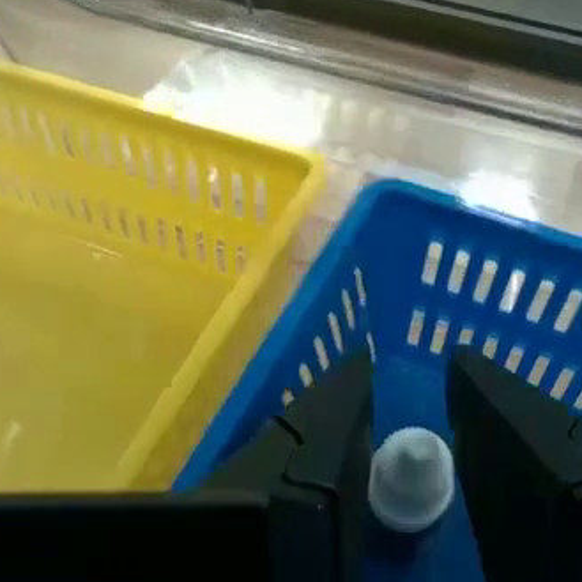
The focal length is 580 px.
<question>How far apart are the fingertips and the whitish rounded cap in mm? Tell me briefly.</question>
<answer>Around 19 millimeters, I'd say.</answer>
